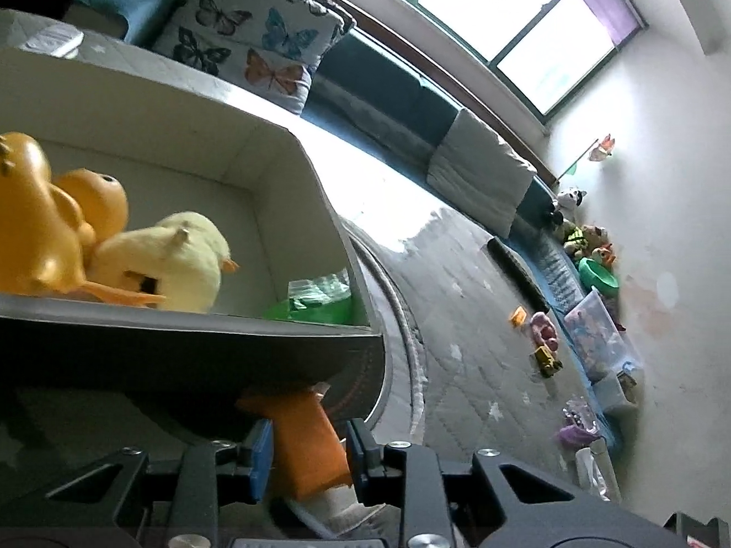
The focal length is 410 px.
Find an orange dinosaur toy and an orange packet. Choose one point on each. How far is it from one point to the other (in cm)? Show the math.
Orange dinosaur toy: pixel (26, 216), depth ≈ 11.4 cm
Orange packet: pixel (307, 445), depth ≈ 20.8 cm
Offset across the image ≈ 14.0 cm
Depth offset = 20.8 - 11.4 = 9.4 cm
Total distance = √(offset across the image² + depth offset²) = √(14.0² + 9.4²) = 16.9 cm
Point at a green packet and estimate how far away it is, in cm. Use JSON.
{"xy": [318, 299], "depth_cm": 19.9}
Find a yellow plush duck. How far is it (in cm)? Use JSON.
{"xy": [169, 260], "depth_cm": 17.5}
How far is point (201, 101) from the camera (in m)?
0.249
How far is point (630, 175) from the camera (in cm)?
178.4
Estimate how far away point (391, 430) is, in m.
0.282
